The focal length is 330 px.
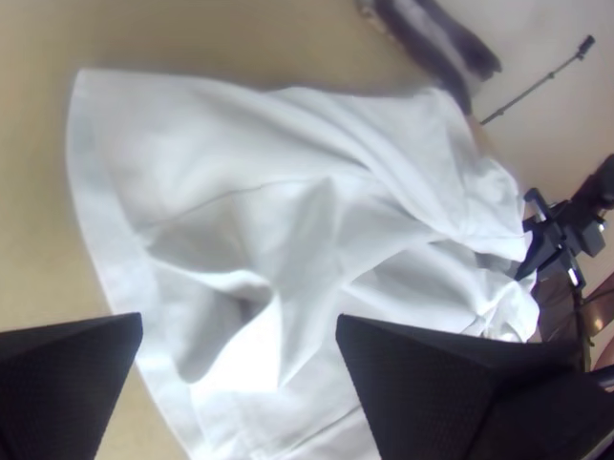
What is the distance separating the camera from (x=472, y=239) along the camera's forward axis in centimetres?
33.8

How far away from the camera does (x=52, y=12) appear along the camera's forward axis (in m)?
0.171

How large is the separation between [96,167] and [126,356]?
116mm

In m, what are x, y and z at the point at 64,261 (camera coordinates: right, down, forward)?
(-0.118, 0.015, 0.130)

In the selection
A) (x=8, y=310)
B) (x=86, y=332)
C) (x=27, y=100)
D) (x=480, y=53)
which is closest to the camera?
(x=86, y=332)

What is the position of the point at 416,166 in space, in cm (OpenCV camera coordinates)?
(11.1, -6.2, 31.2)

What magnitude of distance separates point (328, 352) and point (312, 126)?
16.0 cm

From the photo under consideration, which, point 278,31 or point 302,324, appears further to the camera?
point 278,31

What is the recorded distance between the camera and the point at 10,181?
12.2 cm

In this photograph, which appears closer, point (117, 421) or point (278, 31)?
point (117, 421)

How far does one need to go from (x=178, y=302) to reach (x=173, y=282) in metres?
0.010

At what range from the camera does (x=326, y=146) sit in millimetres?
244

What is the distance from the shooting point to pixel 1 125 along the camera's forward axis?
0.125 metres

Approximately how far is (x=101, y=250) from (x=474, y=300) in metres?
0.329

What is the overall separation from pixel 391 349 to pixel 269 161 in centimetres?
15.4

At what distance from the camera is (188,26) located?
253 mm

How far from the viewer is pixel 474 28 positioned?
4.756 ft

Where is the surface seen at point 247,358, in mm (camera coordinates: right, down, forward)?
(-24, 56, 135)

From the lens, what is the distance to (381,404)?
82 mm

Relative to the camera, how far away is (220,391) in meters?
0.153

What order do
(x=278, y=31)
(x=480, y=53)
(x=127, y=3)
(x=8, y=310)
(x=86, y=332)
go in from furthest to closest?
(x=480, y=53) → (x=278, y=31) → (x=127, y=3) → (x=8, y=310) → (x=86, y=332)

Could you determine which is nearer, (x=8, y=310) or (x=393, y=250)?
(x=8, y=310)

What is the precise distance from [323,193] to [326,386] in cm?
13.2
